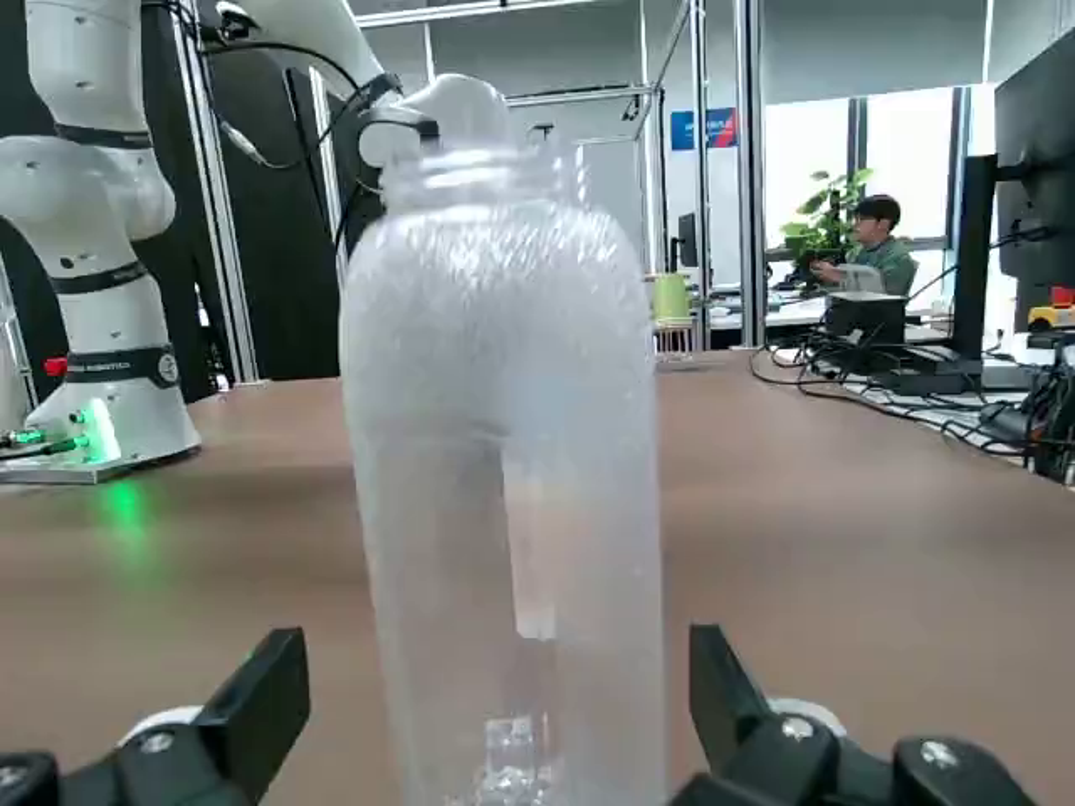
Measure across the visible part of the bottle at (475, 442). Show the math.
Physical span ≈ 8.5 cm
Endpoints: (351, 448), (657, 435)
Apparent span = √((657 − 351)² + (448 − 435)²) = 306 px
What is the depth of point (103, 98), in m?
0.77
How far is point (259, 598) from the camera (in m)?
0.45
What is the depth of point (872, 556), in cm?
44.4
